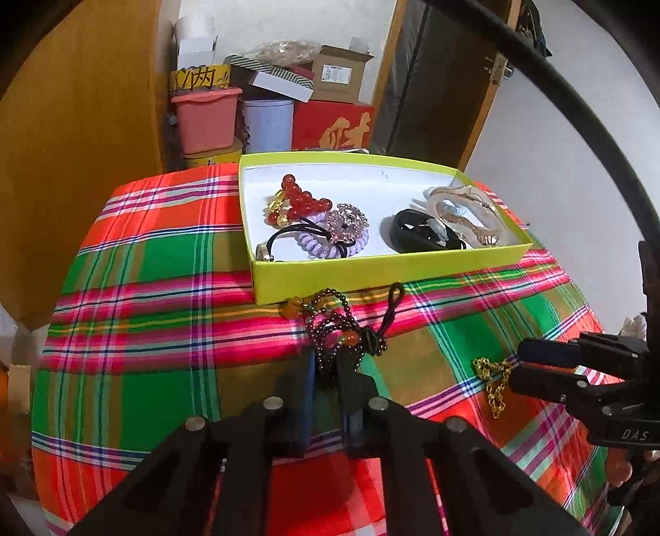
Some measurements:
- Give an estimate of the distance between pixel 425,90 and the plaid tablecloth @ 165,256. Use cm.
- About 200.6cm.
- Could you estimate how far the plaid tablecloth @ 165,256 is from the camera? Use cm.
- About 15.7cm.
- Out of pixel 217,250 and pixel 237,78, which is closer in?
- Pixel 217,250.
